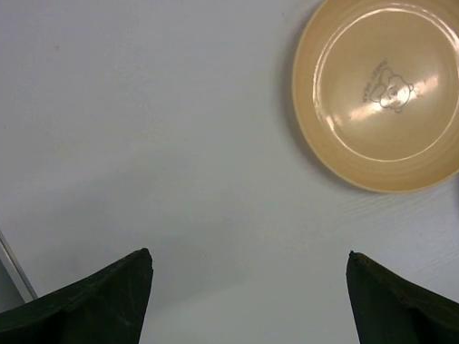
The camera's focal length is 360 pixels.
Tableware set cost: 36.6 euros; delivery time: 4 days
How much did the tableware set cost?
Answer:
36.6 euros
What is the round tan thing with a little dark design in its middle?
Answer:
A plate
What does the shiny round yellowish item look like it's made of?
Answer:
Glossy plastic or ceramic
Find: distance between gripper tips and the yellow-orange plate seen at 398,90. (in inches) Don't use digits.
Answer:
eleven inches
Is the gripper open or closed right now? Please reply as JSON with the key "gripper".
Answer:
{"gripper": "open"}
